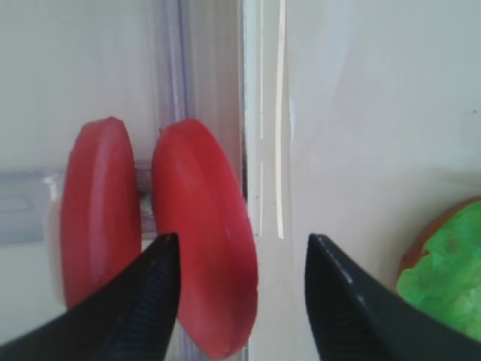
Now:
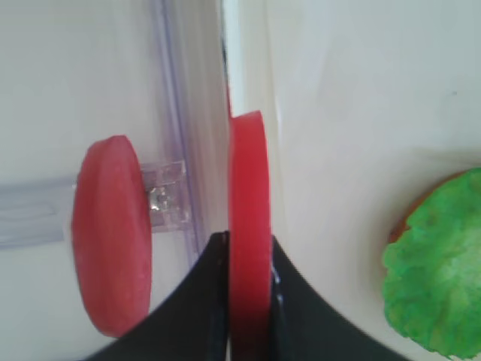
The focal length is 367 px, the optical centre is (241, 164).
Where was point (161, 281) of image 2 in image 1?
hidden
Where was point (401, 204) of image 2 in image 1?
[416, 227]
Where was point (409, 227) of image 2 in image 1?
[427, 252]
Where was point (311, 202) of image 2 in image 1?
[320, 218]
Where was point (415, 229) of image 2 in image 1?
[435, 254]
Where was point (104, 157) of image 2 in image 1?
[102, 134]
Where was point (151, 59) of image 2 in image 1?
[160, 44]
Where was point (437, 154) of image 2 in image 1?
[456, 175]
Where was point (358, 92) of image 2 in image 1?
[379, 100]
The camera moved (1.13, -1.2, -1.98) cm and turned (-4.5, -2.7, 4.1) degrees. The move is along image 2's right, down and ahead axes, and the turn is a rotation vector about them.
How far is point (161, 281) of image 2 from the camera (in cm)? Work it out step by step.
Same point in image 1: hidden, so can't triangulate
Depth ≈ 21.5 cm
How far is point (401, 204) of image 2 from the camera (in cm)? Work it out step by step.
Same point in image 1: (416, 227)
Lens distortion: small
Corrected for the turn = (416, 227) rotated by (4.5, 2.7, -4.1) degrees = (439, 185)
Parallax in x = 439 − 401 = 38 px
Pixels from centre = 439 − 241 = 198 px
Depth = (focal length × move right − pixels from centre × move ahead) / parallax = (367 × 1.13 − 198 × (-1.98)) / 38 = (414.71 − (-392.04)) / 38 = 806.75 / 38 = 21.2 cm
